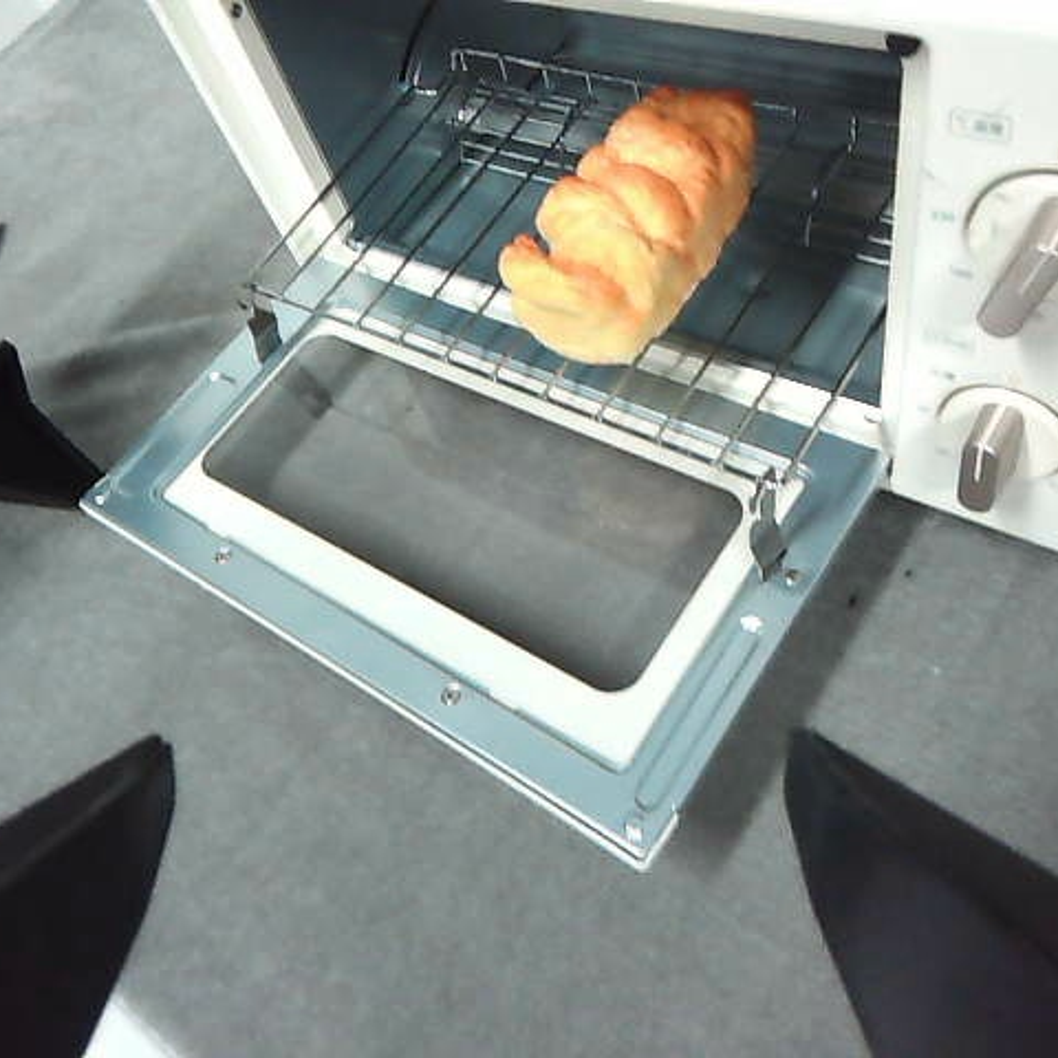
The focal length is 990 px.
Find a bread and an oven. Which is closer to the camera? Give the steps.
Bread: at (638, 225), depth ≈ 32.4 cm
Oven: at (558, 556), depth ≈ 40.4 cm
Comparison: 32.4 < 40.4
Closer to the camera: bread
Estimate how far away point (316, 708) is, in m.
0.398
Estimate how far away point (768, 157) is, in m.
0.434
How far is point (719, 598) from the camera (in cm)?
33.3
